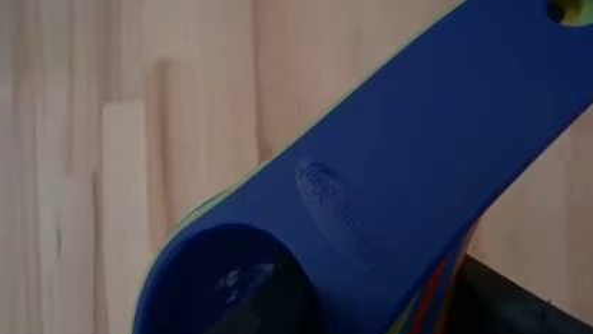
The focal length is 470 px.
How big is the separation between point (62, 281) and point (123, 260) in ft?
0.217

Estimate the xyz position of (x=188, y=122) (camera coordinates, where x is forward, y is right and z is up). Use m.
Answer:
(0.342, -0.076, 0.031)

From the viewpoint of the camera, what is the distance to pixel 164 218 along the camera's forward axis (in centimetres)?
34.6

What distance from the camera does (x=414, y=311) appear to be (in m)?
0.083

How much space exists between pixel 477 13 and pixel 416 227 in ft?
0.135

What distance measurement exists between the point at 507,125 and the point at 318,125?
0.035 m

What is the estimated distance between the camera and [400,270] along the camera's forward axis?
0.247 feet

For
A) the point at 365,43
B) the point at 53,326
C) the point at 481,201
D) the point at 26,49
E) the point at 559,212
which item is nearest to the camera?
the point at 481,201

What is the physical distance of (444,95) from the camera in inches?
3.21

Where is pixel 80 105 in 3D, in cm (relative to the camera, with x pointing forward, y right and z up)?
(38.6, -16.8, 4.8)

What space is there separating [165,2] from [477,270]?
1.080 ft

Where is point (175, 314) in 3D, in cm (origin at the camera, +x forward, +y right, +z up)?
(10.9, -2.8, -3.4)

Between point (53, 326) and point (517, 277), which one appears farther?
point (53, 326)

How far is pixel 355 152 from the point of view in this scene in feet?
0.281

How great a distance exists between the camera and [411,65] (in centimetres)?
8.6

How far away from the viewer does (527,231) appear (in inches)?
9.58

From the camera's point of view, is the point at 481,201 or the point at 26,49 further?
the point at 26,49

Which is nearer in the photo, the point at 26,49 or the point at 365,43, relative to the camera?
the point at 365,43

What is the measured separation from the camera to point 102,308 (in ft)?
1.203

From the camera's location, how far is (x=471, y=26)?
83mm

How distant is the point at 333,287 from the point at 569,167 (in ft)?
0.695

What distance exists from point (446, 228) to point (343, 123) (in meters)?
0.028

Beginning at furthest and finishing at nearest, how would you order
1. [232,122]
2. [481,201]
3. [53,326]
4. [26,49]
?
1. [26,49]
2. [53,326]
3. [232,122]
4. [481,201]
